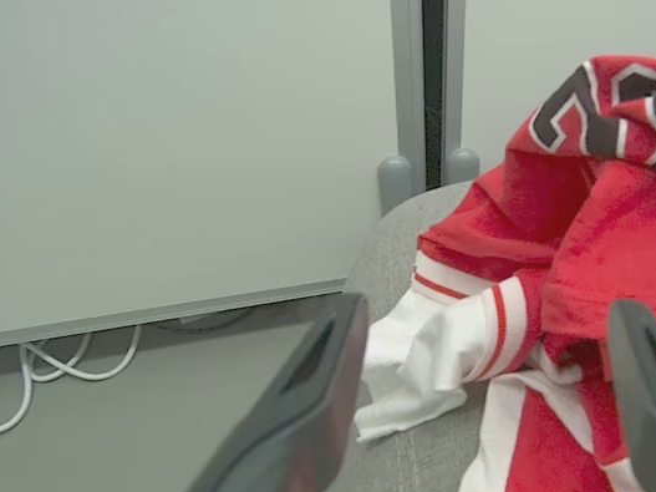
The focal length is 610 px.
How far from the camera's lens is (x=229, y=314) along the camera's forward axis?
2.922 feet

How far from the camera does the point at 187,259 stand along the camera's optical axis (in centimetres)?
75.9

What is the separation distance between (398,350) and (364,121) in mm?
441

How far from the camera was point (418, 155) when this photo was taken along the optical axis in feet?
2.334

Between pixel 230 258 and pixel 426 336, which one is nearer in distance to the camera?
pixel 426 336

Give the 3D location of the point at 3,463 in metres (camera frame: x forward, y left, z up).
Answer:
(0.731, 0.340, -0.234)

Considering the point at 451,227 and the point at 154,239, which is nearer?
the point at 451,227

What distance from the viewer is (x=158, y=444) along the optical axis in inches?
28.48

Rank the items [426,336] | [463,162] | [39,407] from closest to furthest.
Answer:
[426,336], [463,162], [39,407]

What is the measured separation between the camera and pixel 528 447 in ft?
0.733

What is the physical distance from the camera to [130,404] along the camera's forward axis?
77.7 cm

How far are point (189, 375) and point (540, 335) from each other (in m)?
0.633

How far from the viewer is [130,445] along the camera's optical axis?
0.727 meters

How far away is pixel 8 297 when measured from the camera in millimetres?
763

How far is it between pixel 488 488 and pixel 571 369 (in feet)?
0.194

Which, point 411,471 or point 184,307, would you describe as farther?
point 184,307

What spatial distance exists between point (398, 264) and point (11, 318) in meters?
0.564

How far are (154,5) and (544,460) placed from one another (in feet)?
1.764

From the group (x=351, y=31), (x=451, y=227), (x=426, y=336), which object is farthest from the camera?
(x=351, y=31)

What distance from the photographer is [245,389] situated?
0.772 metres

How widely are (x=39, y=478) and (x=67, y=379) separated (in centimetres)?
14.5

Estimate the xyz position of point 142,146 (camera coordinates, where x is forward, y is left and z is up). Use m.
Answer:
(0.679, 0.179, 0.098)

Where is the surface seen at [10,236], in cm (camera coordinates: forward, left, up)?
(72.2, 31.8, 0.8)
